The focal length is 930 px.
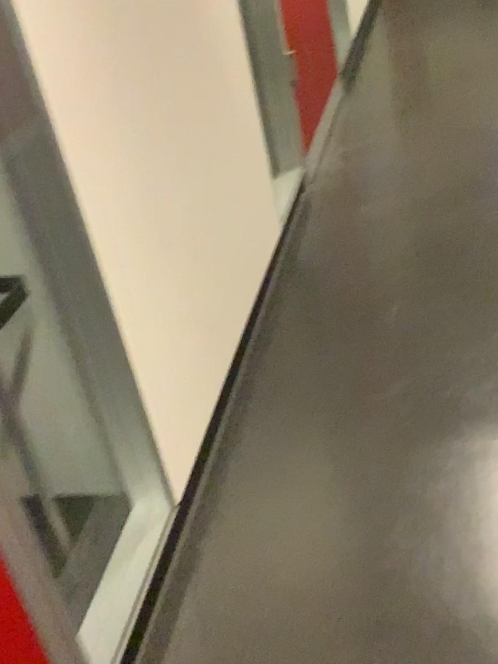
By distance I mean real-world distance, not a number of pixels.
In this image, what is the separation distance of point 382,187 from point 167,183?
1.37 meters

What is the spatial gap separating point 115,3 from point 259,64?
4.33 ft

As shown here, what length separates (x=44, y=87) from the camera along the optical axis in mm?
1516

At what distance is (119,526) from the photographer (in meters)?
1.88

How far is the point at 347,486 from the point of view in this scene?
2.03 meters

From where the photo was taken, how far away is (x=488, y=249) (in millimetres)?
2749

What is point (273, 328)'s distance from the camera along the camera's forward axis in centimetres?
262

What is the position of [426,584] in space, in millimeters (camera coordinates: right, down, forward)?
(333, 471, 1759)

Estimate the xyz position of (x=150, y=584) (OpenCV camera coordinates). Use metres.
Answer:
(-0.20, 0.50, 1.87)

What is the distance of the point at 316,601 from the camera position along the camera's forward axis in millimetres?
1777

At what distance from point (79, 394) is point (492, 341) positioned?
1103 mm

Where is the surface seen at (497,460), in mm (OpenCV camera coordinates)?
(531, 275, 1999)

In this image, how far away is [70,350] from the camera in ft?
5.63

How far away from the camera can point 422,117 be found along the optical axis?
3.76 m

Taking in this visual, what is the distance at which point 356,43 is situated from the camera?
484 centimetres

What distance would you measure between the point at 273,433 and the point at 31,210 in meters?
0.91
